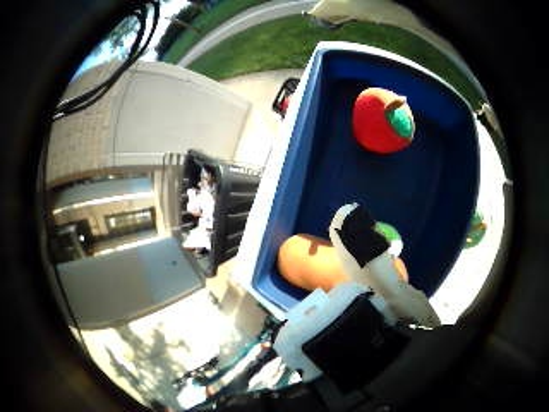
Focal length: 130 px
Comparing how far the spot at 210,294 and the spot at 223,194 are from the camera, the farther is the spot at 210,294.
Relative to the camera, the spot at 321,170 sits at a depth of 0.206 m.
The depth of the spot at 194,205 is 0.587 m.
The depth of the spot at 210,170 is 0.453 m.
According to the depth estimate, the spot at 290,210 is 0.186 m from the camera.
